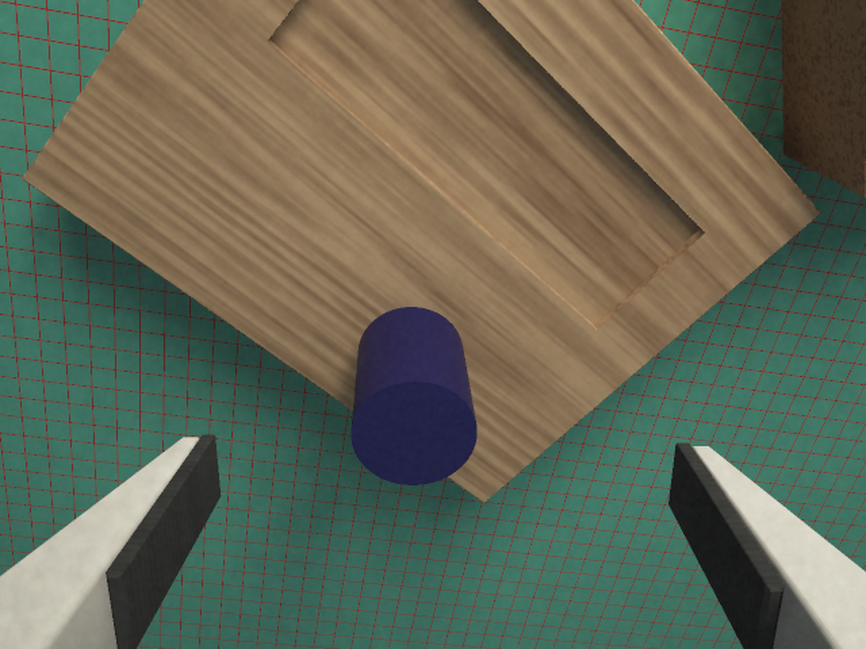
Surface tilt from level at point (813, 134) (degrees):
90°
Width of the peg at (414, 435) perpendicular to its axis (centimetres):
3.5 centimeters
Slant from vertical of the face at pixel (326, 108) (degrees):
90°
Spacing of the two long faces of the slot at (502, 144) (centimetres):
4.5 centimeters
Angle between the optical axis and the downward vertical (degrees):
27°
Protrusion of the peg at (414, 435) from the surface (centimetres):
4.5 centimeters
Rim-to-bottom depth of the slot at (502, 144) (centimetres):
0.4 centimeters
